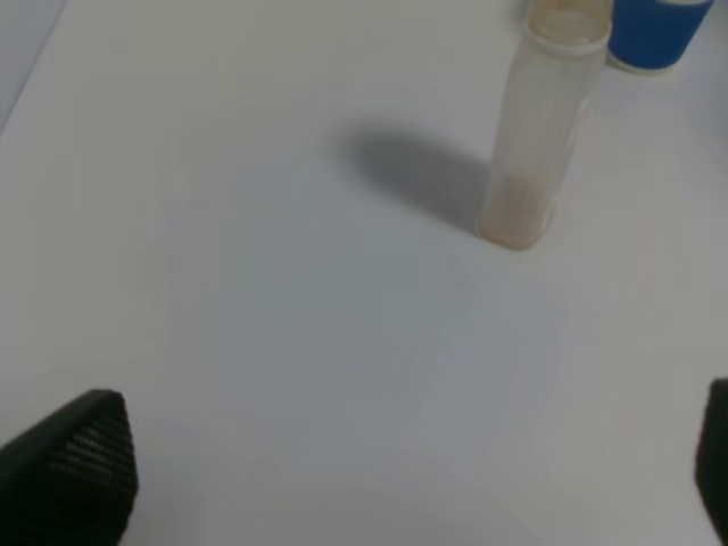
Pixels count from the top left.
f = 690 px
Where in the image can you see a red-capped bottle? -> I don't see a red-capped bottle.
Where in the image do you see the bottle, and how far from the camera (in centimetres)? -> <544, 137>, 34.4 centimeters
